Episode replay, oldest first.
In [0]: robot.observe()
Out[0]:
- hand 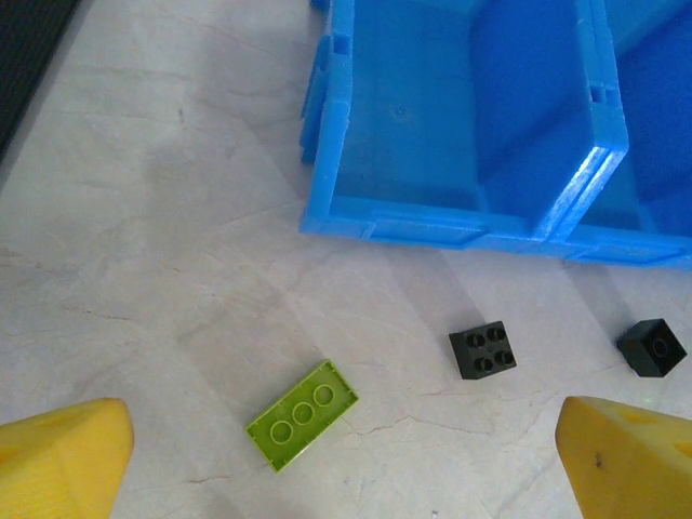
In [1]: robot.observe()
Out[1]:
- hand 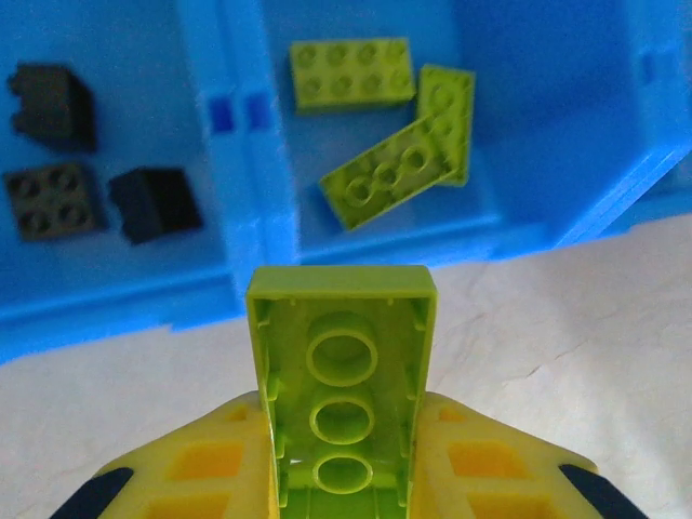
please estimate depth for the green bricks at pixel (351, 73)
The camera is 22.0 centimeters from the green bricks at pixel (351, 73).
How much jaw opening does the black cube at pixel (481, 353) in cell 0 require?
Maybe 3.7 centimeters.
